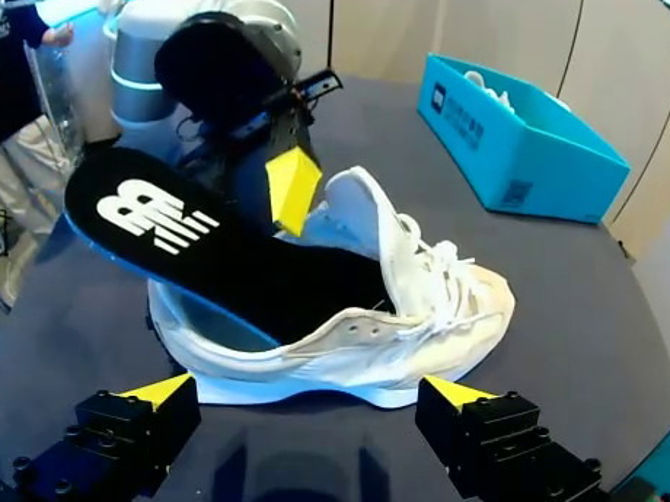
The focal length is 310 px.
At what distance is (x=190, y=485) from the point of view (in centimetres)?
15.7

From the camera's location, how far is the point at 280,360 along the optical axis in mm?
152

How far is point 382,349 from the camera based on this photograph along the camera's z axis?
0.587 feet

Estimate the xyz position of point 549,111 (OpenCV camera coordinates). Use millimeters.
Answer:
(497, -325, 521)

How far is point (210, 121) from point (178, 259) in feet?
0.425

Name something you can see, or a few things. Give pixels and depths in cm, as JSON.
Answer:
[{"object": "insole", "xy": [201, 239], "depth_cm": 12.0}]

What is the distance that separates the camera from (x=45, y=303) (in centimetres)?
23.5

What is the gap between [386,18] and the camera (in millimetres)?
1248

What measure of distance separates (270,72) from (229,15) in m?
0.053

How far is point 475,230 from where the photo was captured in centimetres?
37.1

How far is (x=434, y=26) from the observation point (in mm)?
1298

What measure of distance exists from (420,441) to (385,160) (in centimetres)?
38.7

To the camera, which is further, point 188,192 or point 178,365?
point 178,365

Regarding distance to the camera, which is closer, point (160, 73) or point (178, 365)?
point (160, 73)

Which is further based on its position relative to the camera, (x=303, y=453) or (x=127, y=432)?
(x=303, y=453)

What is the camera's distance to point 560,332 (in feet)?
0.903

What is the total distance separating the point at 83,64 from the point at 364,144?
230.0 cm

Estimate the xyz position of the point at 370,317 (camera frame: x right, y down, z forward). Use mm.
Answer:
(18, 33, 149)
